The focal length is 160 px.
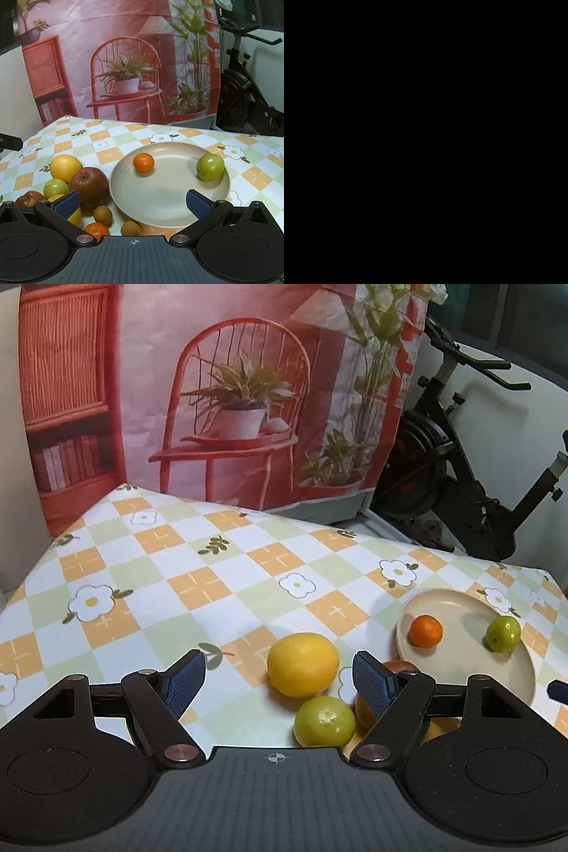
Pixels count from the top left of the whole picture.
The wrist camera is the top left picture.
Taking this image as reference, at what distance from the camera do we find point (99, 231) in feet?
0.572

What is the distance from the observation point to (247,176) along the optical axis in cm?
25.8

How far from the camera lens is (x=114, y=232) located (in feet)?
0.652

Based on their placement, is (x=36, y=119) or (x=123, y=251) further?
(x=36, y=119)

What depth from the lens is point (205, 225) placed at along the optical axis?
62 millimetres

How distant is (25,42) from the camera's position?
0.558 meters

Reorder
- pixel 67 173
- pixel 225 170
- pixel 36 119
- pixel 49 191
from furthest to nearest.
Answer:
pixel 36 119 → pixel 67 173 → pixel 225 170 → pixel 49 191

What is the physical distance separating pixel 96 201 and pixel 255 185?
27.2 centimetres

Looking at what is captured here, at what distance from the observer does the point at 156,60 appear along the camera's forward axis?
34.63 inches

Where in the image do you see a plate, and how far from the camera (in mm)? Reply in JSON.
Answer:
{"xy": [169, 185], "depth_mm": 263}

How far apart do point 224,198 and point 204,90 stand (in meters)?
1.048

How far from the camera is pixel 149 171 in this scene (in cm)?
28.8

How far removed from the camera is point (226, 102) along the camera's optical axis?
117.5 centimetres

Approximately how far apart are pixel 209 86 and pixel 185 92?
22.3 cm

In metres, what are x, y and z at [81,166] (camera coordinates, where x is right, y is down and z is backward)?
(-0.116, 0.046, -0.297)

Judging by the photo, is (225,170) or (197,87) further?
(197,87)

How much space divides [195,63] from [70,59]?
0.773 meters

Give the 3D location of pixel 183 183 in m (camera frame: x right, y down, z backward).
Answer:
(0.071, 0.068, -0.264)
